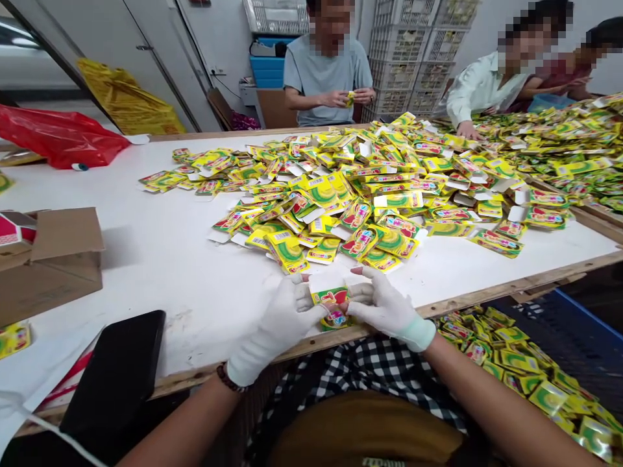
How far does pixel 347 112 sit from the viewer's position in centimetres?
127.6

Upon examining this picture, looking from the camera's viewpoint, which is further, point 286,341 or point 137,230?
point 137,230

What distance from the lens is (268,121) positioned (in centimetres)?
228.7

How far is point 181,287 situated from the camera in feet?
1.419

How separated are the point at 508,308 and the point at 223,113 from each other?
296.3 centimetres

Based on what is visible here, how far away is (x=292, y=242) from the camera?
421 mm

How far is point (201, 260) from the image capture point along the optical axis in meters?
0.474

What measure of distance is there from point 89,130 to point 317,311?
3.714 feet

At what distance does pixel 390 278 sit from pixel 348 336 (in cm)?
15.4

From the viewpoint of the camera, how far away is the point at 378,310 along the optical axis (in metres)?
0.276

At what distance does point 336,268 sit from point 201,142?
999 millimetres

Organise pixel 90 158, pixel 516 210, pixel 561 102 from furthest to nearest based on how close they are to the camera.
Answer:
pixel 561 102 > pixel 90 158 > pixel 516 210

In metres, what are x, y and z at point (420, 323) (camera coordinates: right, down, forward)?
(0.146, 0.158, 0.258)

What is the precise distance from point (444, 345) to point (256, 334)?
0.237m

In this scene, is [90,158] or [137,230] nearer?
[137,230]

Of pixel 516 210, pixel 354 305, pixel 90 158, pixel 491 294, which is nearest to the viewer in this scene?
pixel 354 305

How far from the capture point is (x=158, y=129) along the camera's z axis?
2038mm

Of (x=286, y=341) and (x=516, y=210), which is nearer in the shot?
(x=286, y=341)

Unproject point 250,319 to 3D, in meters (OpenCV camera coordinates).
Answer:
(-0.100, 0.194, 0.372)

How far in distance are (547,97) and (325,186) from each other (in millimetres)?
1850

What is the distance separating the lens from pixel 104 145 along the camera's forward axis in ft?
2.822

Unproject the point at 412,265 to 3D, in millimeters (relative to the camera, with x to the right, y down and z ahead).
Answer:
(211, 88, 404)

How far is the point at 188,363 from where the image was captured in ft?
1.079
